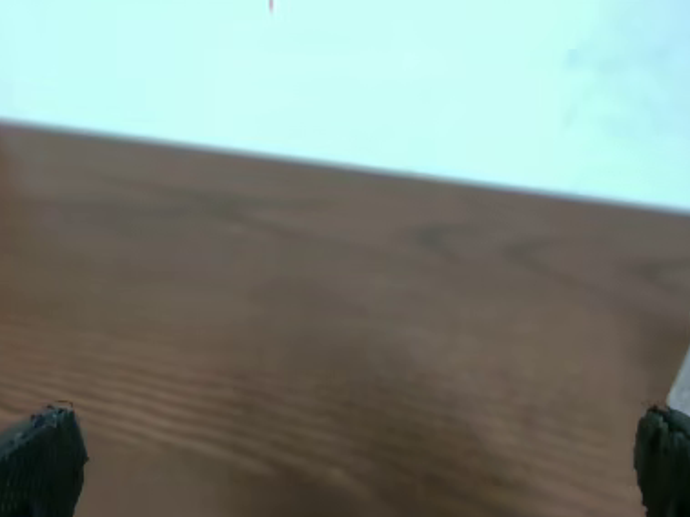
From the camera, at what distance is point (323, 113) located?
58.8cm

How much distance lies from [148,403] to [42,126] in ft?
1.398

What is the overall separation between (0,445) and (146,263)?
0.452 m

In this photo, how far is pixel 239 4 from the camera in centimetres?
53.1

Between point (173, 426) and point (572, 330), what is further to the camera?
point (572, 330)

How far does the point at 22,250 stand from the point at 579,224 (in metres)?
0.513

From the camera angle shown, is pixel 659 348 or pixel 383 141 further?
pixel 383 141

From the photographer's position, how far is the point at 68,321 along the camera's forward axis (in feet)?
1.510

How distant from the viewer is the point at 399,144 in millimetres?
593

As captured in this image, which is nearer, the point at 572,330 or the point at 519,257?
the point at 572,330

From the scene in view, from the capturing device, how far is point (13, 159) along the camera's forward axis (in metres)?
0.628

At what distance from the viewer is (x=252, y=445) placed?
388 mm

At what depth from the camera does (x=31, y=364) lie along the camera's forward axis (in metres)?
0.429

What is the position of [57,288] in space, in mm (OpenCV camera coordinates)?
(-235, 24, 487)

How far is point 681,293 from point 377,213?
0.276 m

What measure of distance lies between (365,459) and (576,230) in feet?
1.039

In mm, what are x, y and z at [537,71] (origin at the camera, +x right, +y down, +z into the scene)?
(171, -165, 513)

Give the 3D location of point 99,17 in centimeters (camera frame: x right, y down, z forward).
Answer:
(-24.0, -23.6, 56.8)

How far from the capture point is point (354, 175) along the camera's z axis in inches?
24.36

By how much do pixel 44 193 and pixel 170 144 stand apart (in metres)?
0.140

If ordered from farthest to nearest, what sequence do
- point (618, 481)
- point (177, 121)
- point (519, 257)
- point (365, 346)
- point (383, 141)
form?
point (177, 121)
point (383, 141)
point (519, 257)
point (365, 346)
point (618, 481)

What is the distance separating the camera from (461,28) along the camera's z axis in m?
0.502

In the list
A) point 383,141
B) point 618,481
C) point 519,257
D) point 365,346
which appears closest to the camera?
point 618,481
